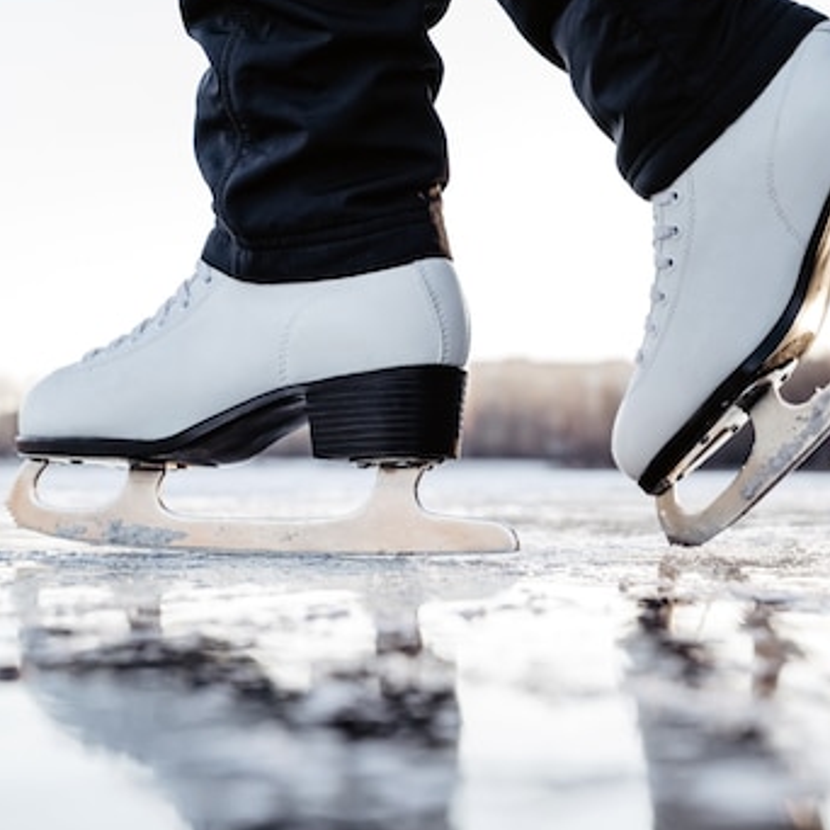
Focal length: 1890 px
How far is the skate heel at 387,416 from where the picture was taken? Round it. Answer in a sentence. It's about 103 cm away.
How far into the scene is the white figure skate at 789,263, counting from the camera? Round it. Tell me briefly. Approximately 97 cm.
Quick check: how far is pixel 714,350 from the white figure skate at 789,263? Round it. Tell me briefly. Roughly 6 cm.
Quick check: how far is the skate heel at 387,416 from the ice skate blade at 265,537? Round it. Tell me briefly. 10 cm
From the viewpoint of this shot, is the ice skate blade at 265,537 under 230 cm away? Yes.
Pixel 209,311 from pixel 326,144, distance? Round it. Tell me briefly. About 12 cm apart.
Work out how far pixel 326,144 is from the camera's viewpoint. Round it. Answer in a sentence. It's 103 cm away.
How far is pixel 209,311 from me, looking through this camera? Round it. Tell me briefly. Roughly 109 cm.
